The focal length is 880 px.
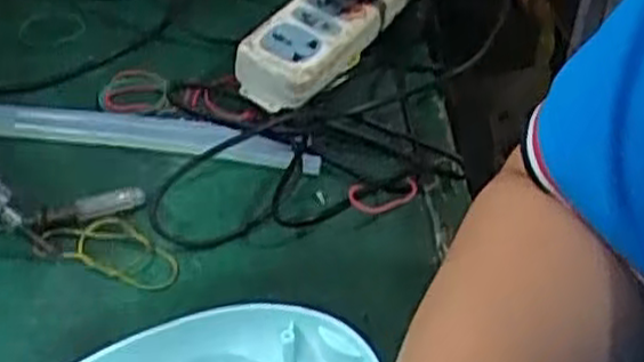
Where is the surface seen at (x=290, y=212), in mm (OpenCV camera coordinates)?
(-18, 19, 513)

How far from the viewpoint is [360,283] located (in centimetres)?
48.5

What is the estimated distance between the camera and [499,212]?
34.8cm

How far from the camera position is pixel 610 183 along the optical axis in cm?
31.9

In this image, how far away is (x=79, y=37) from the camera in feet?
1.905

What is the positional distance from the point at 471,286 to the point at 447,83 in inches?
10.58

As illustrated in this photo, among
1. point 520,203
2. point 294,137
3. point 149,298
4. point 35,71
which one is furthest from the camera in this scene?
point 35,71

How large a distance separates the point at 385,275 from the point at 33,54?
279 mm

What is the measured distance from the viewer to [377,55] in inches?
23.44

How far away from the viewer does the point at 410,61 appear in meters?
0.586

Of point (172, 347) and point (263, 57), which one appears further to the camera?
point (263, 57)

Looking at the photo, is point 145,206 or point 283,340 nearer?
point 283,340

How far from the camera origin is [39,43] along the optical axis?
0.581m

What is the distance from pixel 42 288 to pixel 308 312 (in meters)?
0.169

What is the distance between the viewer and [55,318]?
45.3 centimetres

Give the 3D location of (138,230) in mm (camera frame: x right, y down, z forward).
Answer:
(-102, 27, 492)

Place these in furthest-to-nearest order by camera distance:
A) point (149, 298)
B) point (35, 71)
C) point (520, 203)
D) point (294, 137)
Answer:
point (35, 71), point (294, 137), point (149, 298), point (520, 203)

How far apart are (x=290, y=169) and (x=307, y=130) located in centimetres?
2.5

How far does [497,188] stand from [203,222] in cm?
19.7

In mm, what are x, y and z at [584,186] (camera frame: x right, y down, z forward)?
(98, 2, 329)

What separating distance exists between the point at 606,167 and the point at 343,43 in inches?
11.07

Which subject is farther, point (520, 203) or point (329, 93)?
point (329, 93)

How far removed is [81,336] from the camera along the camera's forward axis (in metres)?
0.446
